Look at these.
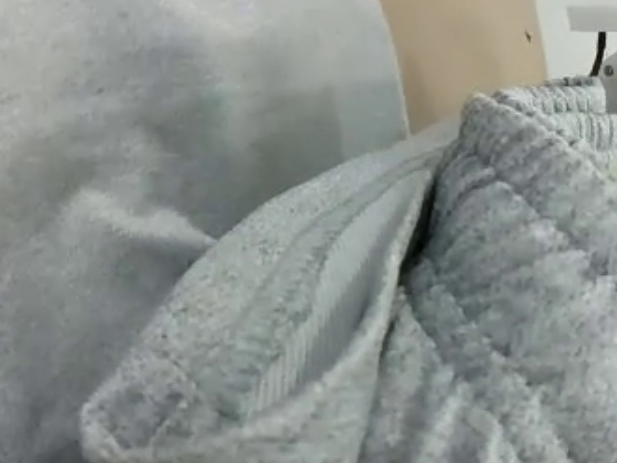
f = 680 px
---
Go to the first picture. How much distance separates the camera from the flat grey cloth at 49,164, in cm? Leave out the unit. 17
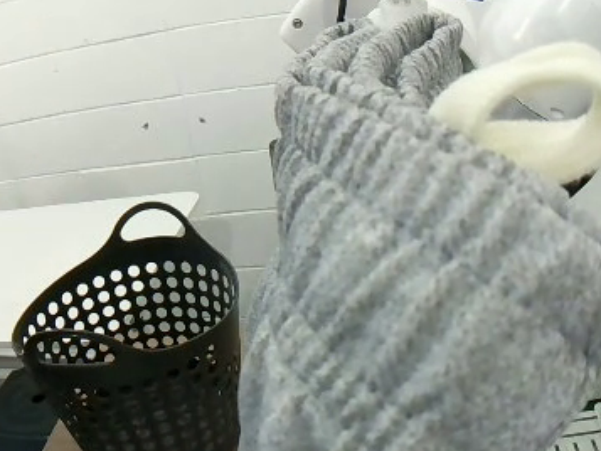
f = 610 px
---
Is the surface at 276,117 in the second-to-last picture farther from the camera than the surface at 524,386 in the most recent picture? Yep.
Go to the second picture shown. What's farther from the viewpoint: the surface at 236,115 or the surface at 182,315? surface at 236,115
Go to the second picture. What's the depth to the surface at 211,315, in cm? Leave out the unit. 69
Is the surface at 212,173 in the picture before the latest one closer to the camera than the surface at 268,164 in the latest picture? Yep.
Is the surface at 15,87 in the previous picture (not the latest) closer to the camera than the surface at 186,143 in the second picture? Yep.
